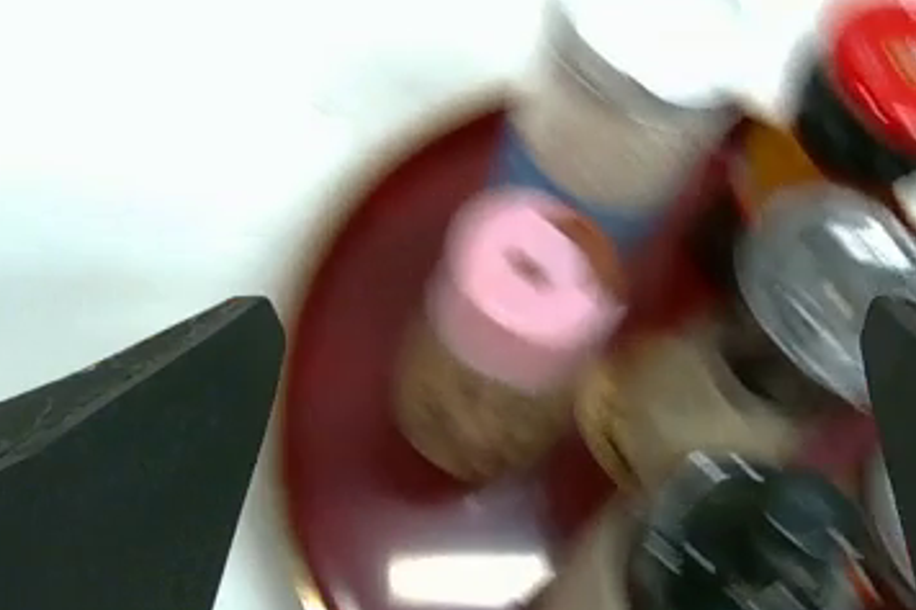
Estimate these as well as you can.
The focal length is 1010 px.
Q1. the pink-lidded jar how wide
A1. About 52 mm.

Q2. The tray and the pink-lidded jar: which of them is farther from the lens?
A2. Farther: the tray

